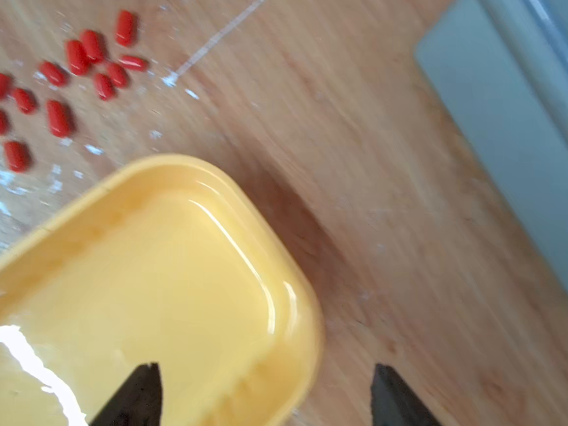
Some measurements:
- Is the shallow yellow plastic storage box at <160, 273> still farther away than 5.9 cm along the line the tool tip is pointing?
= yes
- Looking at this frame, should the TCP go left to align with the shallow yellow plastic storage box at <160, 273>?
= yes
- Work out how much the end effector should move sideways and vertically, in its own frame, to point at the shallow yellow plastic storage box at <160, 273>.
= left 8.7 cm, down 6.8 cm
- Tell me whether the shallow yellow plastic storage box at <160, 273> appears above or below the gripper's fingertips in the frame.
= above
